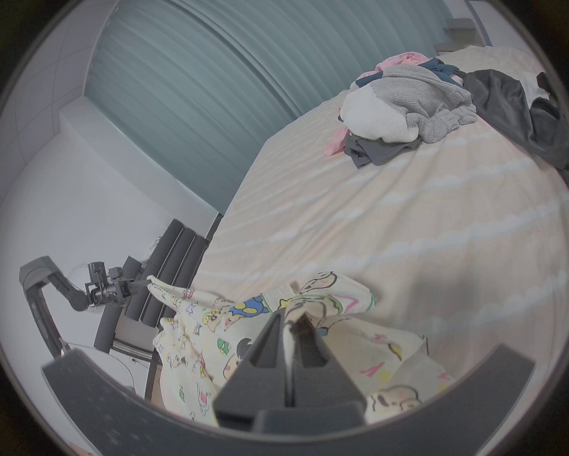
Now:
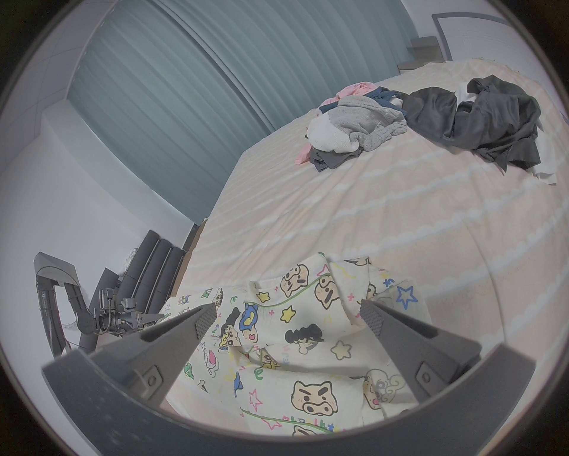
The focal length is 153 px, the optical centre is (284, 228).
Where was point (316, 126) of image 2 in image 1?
[354, 103]
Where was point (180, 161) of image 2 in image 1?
[203, 151]
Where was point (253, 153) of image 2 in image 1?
[277, 141]
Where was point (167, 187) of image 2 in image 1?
[191, 177]
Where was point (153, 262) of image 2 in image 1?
[176, 251]
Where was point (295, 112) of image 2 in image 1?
[325, 95]
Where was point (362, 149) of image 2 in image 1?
[421, 139]
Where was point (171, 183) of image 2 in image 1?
[195, 173]
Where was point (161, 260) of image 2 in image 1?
[184, 248]
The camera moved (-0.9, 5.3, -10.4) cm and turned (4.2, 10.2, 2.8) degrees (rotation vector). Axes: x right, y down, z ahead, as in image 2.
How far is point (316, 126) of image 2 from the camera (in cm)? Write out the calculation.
Same point in image 1: (354, 103)
Lens distortion: too large to triangulate
Estimated depth ≈ 34.9 cm
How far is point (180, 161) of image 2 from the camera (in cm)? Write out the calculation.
Same point in image 1: (203, 151)
Lens distortion: too large to triangulate
Estimated depth ≈ 142.9 cm
